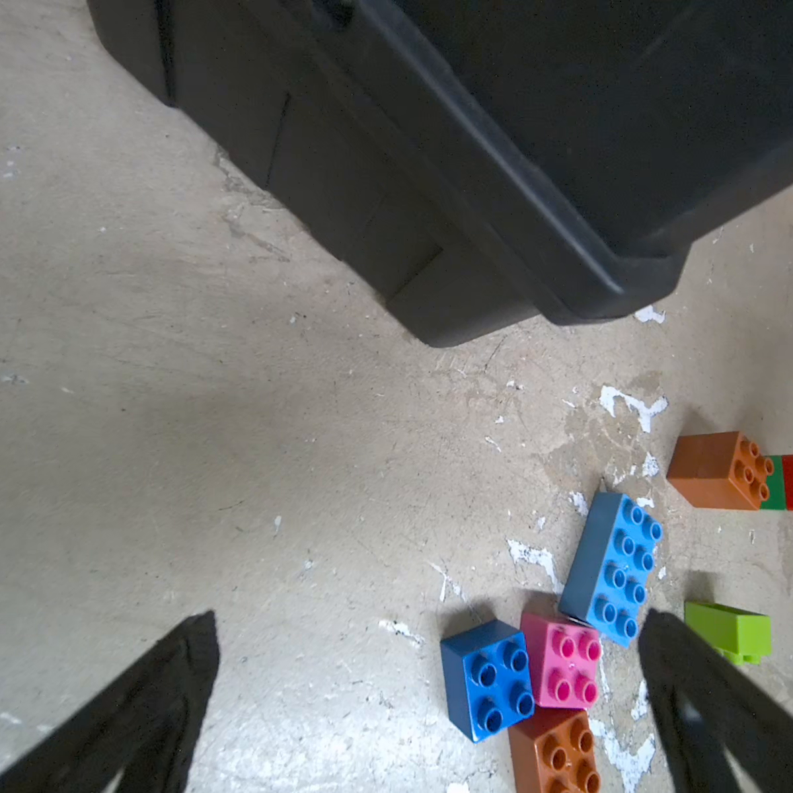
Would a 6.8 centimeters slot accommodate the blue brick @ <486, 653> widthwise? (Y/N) Y
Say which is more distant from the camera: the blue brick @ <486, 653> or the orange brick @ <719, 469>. the orange brick
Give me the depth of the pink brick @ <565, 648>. ~20.0 centimeters
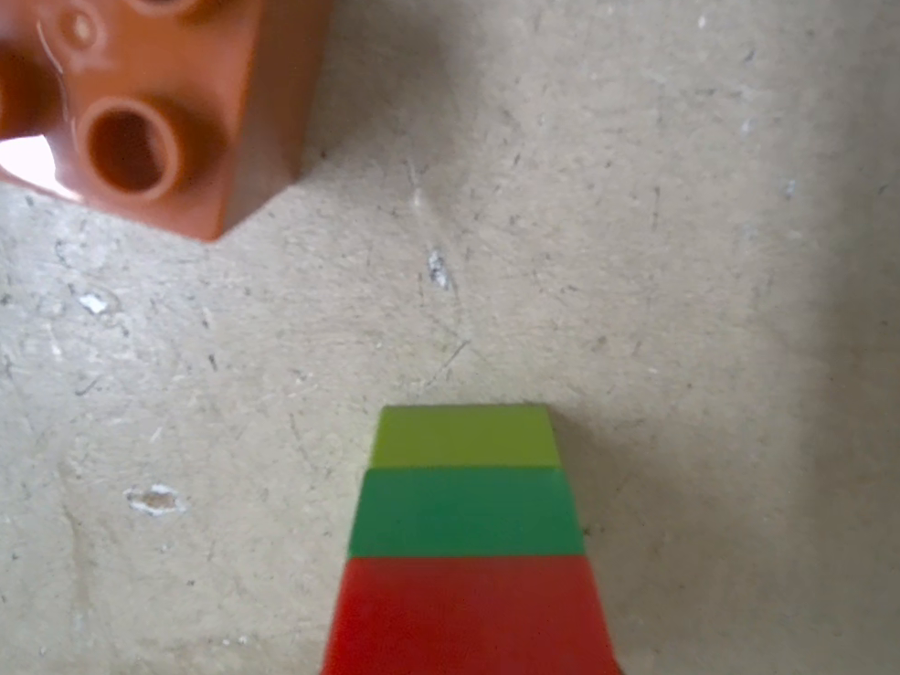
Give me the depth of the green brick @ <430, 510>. ~8.9 centimeters
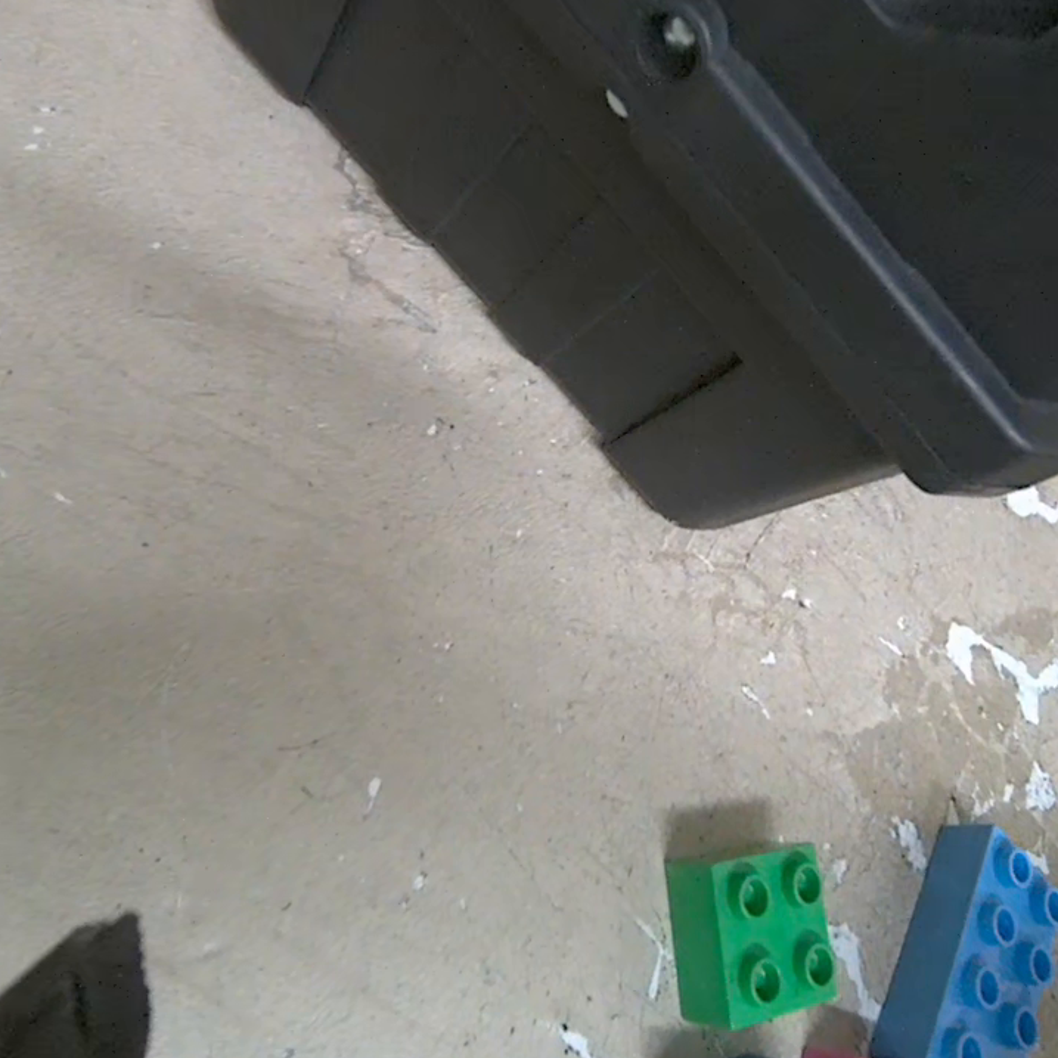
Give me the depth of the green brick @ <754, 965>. ~21.6 centimeters
